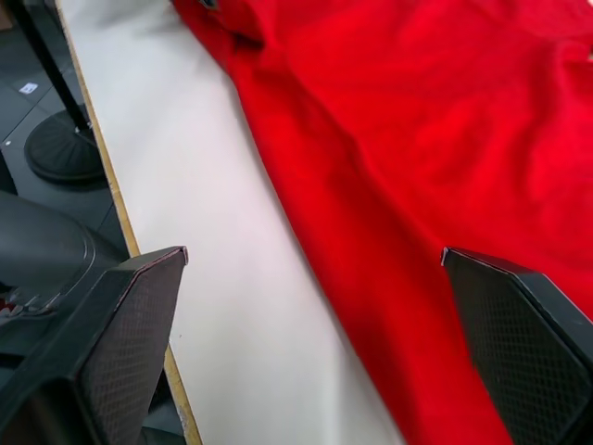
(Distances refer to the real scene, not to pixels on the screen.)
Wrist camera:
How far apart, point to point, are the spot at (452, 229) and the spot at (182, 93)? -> approximately 17.5 centimetres
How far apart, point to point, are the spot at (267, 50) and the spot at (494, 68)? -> approximately 14.7 centimetres
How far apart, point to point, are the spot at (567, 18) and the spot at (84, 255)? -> approximately 48.2 centimetres
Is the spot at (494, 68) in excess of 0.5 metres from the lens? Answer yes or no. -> no
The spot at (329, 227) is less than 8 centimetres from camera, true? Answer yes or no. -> no
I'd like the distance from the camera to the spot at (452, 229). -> approximately 16.2 centimetres
